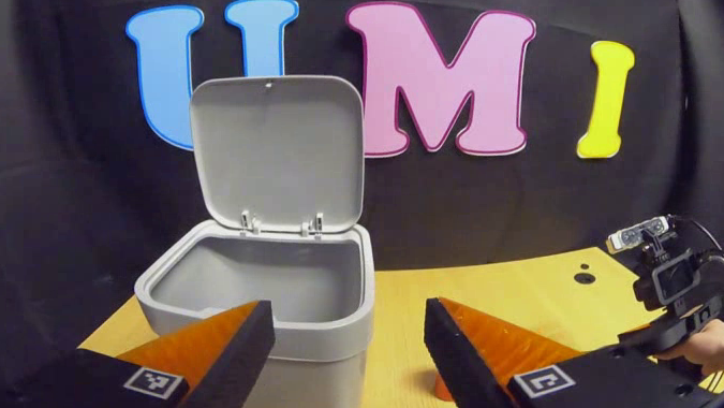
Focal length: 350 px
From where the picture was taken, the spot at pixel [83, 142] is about 54.0 cm away.
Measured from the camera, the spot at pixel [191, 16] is 44.0 cm away.
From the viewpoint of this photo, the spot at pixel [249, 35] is 47.8 cm away.
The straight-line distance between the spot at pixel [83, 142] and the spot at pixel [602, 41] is 115.5 cm.
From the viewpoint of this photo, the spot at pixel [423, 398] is 44.1 cm away.
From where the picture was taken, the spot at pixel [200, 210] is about 64.2 cm away.
